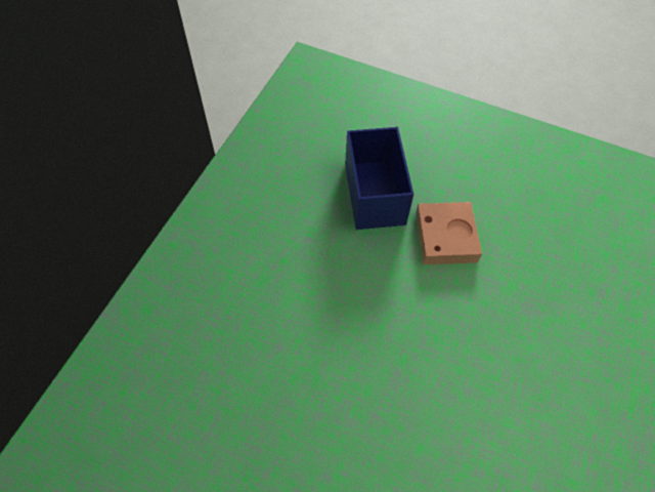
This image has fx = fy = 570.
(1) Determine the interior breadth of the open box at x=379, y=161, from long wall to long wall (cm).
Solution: 6.8 centimeters
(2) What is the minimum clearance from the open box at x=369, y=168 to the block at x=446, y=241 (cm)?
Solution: 1.6 centimeters
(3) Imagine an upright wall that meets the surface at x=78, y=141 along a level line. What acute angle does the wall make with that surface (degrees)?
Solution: 0°
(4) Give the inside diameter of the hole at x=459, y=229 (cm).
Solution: 3.6 centimeters
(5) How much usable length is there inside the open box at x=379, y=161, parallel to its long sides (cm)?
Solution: 11.3 centimeters
